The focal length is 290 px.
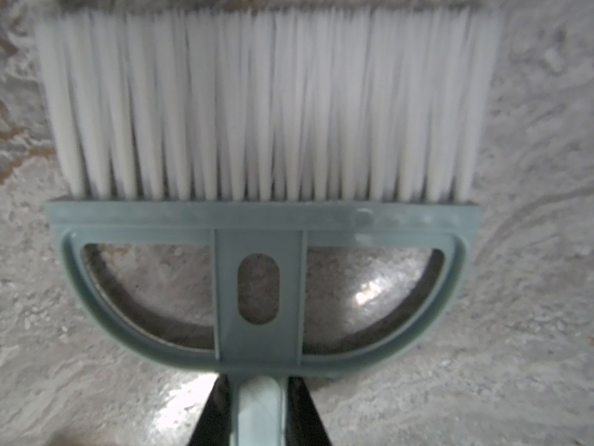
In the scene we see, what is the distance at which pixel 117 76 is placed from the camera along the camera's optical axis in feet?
0.197

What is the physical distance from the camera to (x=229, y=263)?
0.228 feet

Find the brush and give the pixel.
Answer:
(263, 225)

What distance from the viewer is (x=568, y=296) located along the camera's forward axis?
8.4cm

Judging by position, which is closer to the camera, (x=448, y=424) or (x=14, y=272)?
(x=14, y=272)

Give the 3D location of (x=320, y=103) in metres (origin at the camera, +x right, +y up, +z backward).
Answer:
(0.004, 0.025, -0.067)

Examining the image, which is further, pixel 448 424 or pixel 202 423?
pixel 448 424

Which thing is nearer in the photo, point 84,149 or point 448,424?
point 84,149

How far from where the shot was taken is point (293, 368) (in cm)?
7.8

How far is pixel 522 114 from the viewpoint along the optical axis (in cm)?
7.1

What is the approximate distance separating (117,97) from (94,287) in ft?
0.148

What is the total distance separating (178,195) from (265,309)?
0.113 ft

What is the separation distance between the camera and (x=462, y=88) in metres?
0.068

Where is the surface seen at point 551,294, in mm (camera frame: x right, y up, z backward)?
(63, -17, -83)

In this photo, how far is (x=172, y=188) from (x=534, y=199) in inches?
3.32

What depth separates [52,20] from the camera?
5.6cm

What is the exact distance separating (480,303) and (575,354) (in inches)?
1.22

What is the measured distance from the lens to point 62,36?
2.22 inches
